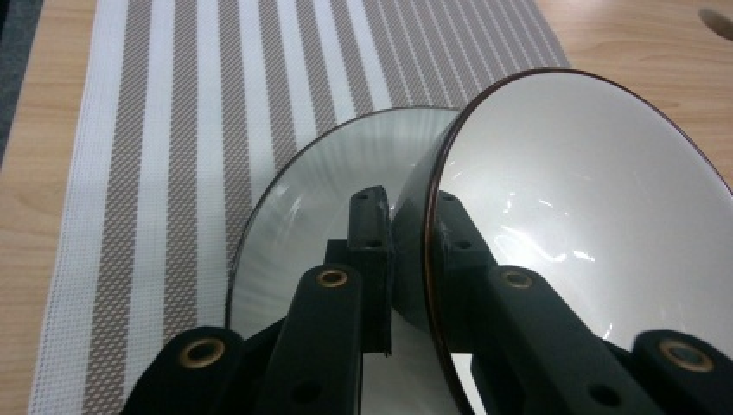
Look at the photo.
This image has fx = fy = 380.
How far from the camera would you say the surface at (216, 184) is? 16.6 cm.
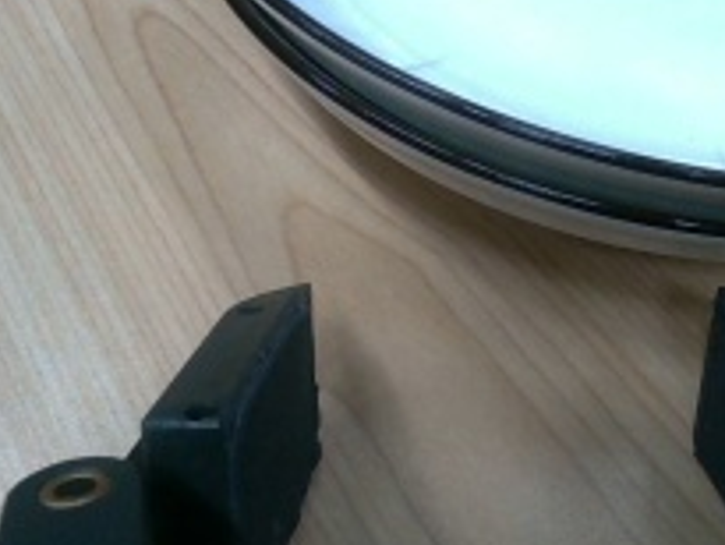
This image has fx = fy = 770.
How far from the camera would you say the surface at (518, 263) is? 12.1 cm.
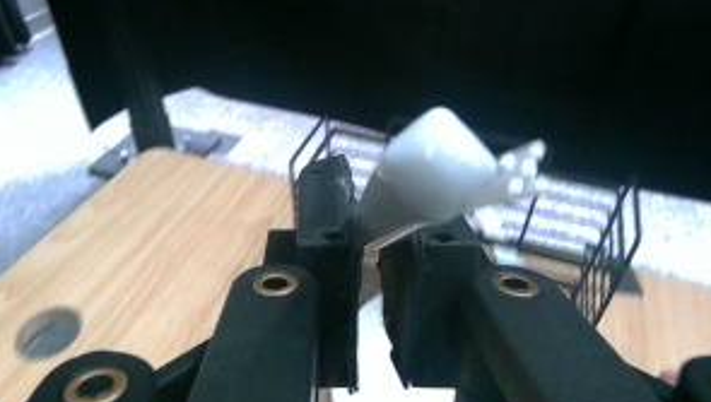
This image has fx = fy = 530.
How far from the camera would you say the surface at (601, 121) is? 123.3 cm.
